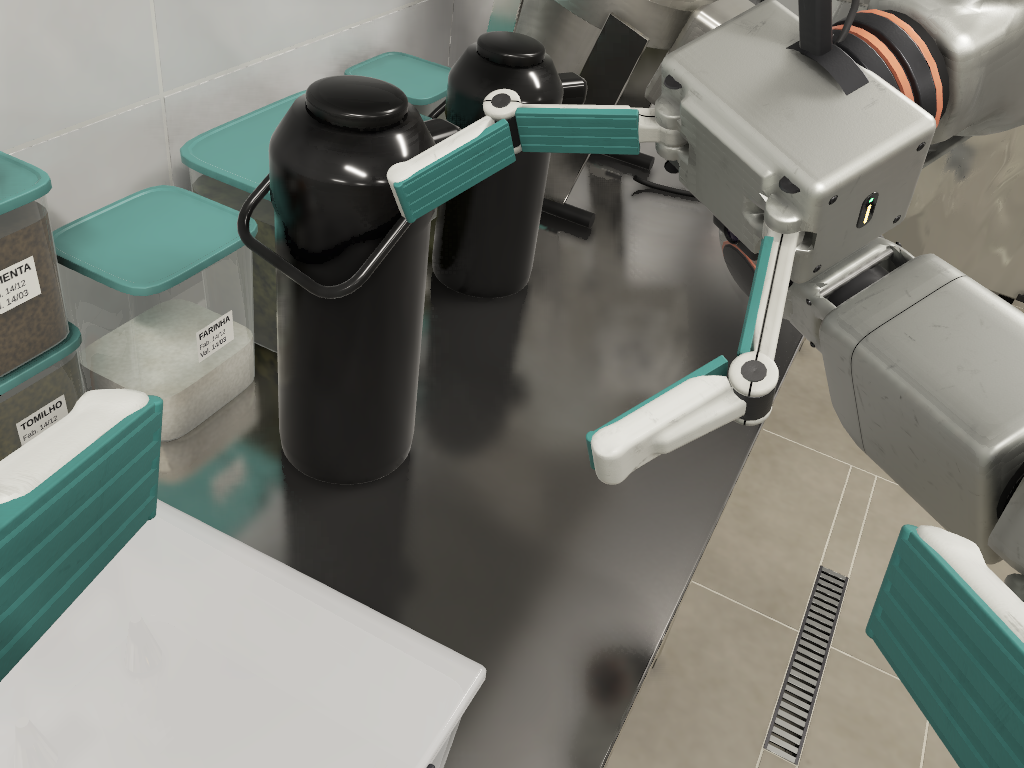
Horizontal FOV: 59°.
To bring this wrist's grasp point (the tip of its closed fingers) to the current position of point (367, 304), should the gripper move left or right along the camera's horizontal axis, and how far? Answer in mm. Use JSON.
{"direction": "left", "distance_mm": 124}

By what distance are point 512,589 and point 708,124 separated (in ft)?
1.79

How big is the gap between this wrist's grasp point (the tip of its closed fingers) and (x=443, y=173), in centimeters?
25.4

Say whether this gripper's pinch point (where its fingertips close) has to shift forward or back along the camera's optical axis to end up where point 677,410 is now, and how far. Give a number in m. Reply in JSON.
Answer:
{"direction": "forward", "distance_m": 0.141}

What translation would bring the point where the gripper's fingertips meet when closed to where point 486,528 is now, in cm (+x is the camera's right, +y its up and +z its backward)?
(-2.8, -11.3, -69.8)

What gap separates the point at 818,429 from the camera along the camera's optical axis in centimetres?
246.6

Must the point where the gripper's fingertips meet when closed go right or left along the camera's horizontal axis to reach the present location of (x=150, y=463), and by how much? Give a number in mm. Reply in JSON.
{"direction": "left", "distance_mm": 69}

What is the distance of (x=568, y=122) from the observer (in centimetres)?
39.3

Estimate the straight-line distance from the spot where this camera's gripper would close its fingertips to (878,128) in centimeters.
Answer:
24.6

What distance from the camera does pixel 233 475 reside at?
877mm

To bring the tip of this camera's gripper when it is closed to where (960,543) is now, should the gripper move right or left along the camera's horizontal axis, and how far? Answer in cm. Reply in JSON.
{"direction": "right", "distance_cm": 7.8}

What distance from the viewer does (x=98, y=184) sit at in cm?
92.6

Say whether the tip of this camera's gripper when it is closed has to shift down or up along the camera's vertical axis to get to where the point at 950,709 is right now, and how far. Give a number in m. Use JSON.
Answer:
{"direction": "down", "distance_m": 0.027}

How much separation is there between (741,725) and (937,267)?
1.32m

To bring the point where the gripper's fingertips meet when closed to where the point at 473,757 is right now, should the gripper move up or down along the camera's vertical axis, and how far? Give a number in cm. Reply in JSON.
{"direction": "down", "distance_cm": 25.8}

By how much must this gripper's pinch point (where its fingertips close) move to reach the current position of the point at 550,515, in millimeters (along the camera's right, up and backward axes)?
(35, -104, -723)

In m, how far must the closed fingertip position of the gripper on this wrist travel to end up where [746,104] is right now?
0.24

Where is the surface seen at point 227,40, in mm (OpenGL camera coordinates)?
(-319, 385, -1012)

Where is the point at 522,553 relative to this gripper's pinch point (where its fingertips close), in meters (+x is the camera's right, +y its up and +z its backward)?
(0.007, -0.134, -0.679)

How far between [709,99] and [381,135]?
1.251 ft
